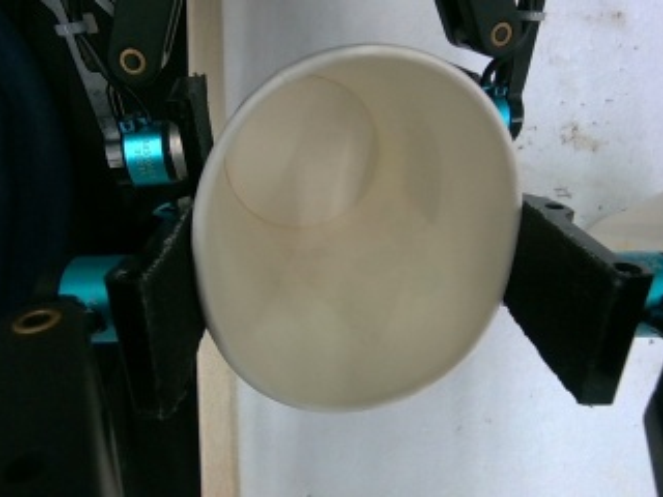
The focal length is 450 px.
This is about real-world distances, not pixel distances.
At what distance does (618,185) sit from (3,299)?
1.100 ft

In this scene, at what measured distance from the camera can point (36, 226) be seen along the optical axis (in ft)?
0.88

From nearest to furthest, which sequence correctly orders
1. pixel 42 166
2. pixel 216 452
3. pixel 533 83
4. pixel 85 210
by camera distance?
pixel 216 452
pixel 533 83
pixel 42 166
pixel 85 210

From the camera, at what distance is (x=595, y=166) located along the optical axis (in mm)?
231

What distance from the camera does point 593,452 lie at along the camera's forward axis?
20.9 centimetres

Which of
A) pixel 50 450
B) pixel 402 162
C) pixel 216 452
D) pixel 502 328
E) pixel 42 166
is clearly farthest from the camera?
pixel 42 166

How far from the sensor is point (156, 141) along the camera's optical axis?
0.11 m

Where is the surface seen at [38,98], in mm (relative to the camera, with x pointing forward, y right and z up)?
(279, -186, 95)

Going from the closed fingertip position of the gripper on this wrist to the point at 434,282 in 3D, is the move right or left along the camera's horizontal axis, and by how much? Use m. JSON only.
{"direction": "right", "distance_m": 0.018}

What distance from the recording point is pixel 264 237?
12.5 cm

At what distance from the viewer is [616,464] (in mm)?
210

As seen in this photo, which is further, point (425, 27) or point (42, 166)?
point (42, 166)

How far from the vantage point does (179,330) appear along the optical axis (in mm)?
80

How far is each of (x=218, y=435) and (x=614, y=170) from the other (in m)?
0.23

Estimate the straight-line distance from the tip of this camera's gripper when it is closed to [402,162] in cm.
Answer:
3.2

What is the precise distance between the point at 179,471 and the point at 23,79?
253mm

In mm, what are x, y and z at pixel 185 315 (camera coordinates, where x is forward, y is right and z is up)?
(82, -27, -12)

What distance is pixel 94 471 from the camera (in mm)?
44

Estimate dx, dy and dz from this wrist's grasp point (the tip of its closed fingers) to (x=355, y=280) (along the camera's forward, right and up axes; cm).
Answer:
(0.5, 0.0, -0.2)

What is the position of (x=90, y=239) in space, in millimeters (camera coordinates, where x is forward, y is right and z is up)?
(305, -166, 6)

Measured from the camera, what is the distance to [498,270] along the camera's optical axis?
3.81 inches

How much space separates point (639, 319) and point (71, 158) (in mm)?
327

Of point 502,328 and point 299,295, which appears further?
point 502,328

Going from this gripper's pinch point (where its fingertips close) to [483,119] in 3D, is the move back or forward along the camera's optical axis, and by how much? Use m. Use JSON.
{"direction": "back", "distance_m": 0.024}

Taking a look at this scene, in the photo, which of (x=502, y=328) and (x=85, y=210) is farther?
(x=85, y=210)

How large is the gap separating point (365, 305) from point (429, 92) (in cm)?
5.1

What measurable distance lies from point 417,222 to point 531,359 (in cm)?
13.2
